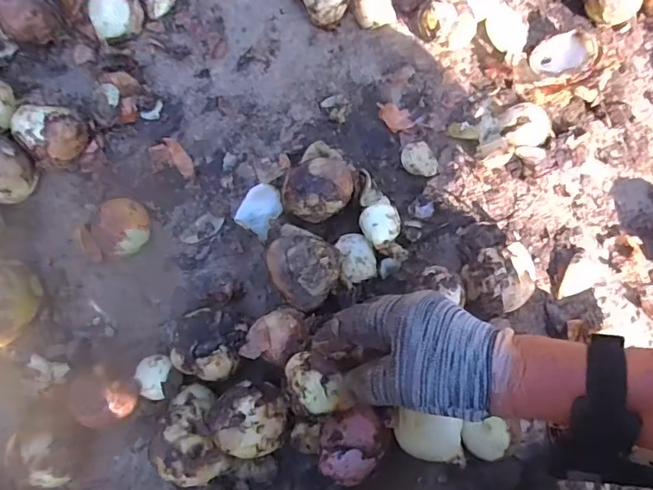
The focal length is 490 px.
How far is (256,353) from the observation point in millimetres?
428

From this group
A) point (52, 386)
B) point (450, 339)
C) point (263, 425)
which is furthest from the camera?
point (52, 386)

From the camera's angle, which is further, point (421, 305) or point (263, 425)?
point (263, 425)

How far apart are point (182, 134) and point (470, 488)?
17.78 inches

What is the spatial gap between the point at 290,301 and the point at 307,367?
61 mm

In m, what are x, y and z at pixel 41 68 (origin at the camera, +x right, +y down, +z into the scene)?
(-0.296, -0.185, 0.561)

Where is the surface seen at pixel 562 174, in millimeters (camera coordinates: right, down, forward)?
(248, -74, 488)

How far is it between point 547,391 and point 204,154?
40.2cm

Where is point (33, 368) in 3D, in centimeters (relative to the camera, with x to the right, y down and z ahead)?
(-25.9, 11.1, 47.0)

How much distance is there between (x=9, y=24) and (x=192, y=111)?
18.3 cm

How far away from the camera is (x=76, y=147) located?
1.679 ft

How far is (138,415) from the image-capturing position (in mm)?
477

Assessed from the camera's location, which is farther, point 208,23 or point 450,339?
point 208,23

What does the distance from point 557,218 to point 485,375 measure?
258mm

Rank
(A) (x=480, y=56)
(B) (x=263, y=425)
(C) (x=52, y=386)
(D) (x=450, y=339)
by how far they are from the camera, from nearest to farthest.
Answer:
(D) (x=450, y=339)
(B) (x=263, y=425)
(C) (x=52, y=386)
(A) (x=480, y=56)

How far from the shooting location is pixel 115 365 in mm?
487

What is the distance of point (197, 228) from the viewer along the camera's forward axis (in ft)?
1.678

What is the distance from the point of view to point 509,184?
1.609 feet

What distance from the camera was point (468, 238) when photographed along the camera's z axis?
480 mm

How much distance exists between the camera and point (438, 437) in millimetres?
401

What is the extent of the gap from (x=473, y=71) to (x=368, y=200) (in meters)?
0.190

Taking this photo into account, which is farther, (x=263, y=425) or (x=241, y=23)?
(x=241, y=23)

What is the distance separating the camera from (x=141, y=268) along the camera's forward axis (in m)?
0.512
